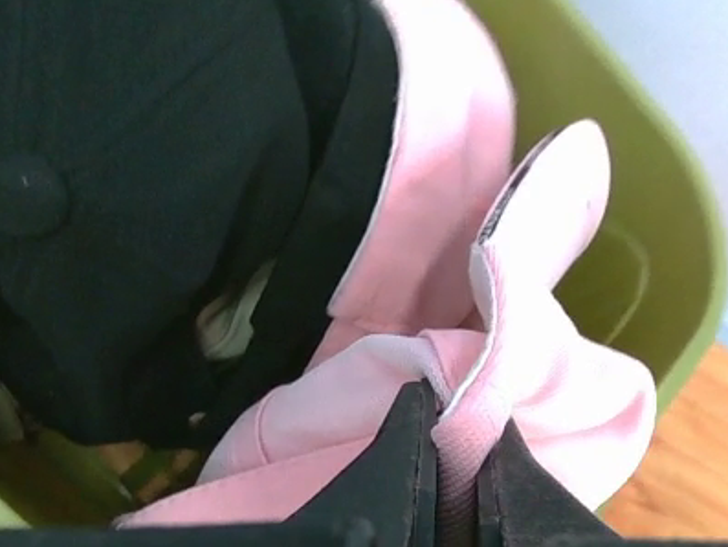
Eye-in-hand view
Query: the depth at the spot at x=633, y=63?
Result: 37.9 centimetres
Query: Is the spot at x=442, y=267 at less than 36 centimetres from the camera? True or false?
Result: True
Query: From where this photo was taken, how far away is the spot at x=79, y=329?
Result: 17.3 centimetres
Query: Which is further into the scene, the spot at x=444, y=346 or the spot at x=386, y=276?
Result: The spot at x=386, y=276
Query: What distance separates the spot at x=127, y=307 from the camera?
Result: 17.7 centimetres
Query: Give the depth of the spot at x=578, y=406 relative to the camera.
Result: 13.8 centimetres
